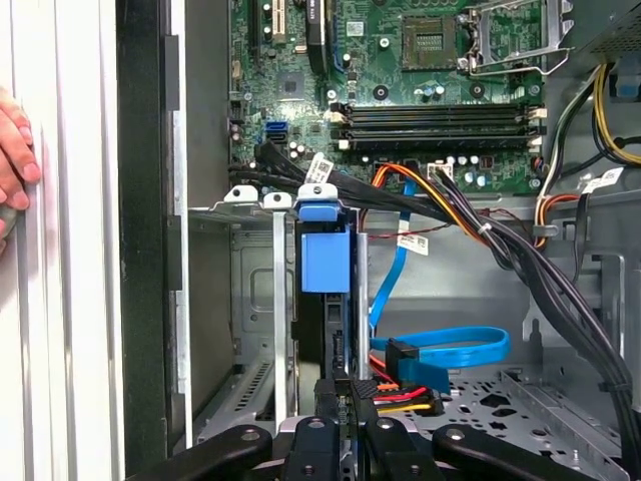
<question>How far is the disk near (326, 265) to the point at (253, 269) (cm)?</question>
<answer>about 16.8cm</answer>
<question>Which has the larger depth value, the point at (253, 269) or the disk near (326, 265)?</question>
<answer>the point at (253, 269)</answer>
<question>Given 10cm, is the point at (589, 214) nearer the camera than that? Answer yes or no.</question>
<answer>no</answer>
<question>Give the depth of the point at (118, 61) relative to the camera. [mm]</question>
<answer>about 162mm</answer>
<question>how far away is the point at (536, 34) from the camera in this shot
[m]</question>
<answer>about 0.302m</answer>
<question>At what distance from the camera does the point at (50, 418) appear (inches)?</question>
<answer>about 13.8in</answer>
